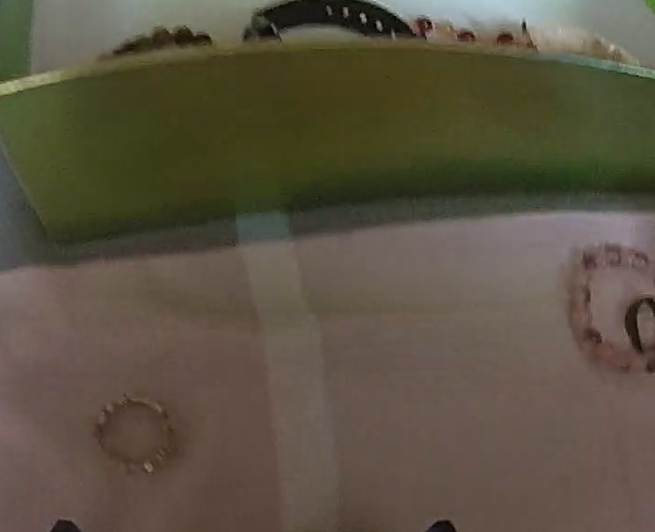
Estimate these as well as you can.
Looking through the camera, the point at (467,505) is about 148 millimetres away.
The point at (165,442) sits 139 millimetres from the camera.
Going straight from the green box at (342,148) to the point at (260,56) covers 45 millimetres.
